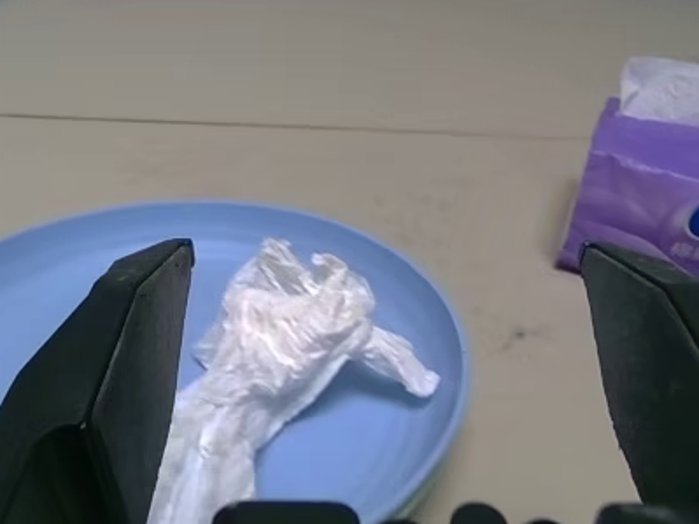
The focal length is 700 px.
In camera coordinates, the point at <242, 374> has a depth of 200 millimeters.
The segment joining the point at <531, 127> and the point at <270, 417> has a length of 364 millimeters.
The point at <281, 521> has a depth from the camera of 61 millimeters.
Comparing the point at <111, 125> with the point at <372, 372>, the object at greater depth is the point at <111, 125>.
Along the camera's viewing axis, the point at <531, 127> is 498 millimeters out.
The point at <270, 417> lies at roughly 202 millimeters from the camera.
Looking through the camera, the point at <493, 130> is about 486 millimeters away.
